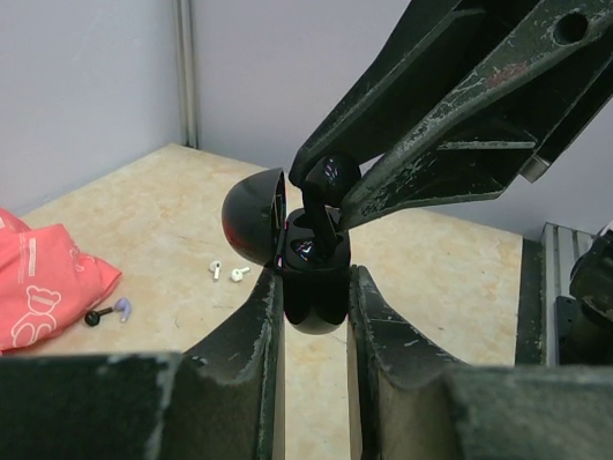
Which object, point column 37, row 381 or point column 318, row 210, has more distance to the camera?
point column 318, row 210

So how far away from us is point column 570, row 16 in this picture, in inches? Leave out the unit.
4.5

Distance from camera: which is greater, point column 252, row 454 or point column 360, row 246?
point column 360, row 246

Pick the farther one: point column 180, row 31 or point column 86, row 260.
point column 180, row 31

